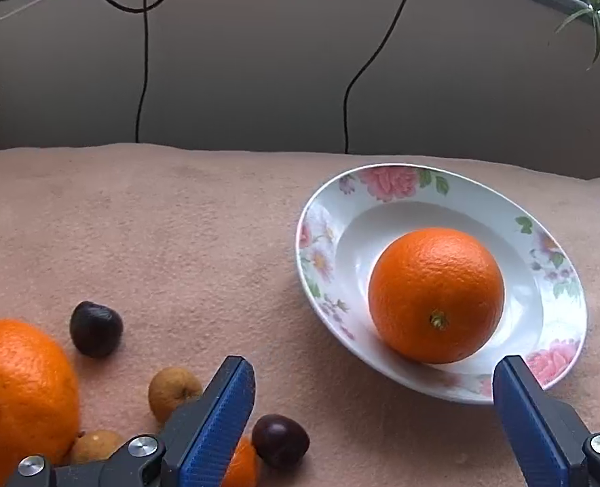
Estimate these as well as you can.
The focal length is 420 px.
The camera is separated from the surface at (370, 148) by 506 millimetres.
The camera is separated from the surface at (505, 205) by 273 millimetres.
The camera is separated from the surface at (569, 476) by 57 millimetres.
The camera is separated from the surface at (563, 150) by 557 millimetres.
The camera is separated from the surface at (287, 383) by 192 millimetres.
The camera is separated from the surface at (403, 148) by 514 millimetres.
